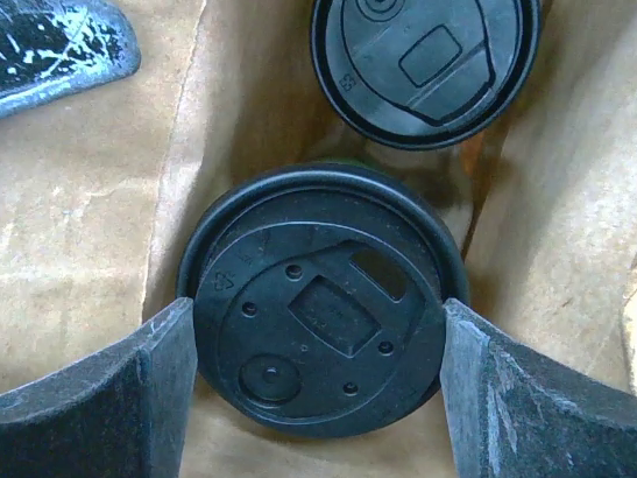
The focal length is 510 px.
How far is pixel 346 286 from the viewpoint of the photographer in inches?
5.30

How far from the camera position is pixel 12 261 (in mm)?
126

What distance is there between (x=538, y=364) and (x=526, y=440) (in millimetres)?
21

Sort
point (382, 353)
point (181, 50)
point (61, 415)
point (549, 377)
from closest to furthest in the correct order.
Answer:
1. point (61, 415)
2. point (549, 377)
3. point (181, 50)
4. point (382, 353)

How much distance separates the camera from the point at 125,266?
135 mm

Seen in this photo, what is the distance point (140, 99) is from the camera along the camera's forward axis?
122 mm

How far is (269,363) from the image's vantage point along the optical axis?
0.14 m

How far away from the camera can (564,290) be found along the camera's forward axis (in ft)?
0.45

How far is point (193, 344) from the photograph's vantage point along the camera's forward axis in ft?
0.43

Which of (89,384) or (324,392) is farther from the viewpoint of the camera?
(324,392)

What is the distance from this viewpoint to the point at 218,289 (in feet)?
0.45

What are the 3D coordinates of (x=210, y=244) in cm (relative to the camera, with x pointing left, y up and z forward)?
(3.0, -0.2, 14.2)

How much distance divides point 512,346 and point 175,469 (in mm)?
79

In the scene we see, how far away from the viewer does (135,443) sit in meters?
0.09

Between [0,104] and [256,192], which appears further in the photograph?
[256,192]

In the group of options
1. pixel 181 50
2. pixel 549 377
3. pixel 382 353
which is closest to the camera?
pixel 549 377

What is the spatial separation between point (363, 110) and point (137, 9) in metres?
0.07

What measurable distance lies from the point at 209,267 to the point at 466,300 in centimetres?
7.3

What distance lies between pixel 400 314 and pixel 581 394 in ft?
0.20

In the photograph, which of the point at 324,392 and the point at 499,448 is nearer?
the point at 499,448

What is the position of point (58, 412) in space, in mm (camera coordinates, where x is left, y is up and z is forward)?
(35, -23, 68)

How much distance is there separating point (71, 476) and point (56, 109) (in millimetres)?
84

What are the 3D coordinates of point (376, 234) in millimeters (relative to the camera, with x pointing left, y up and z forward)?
(-15, 1, 129)
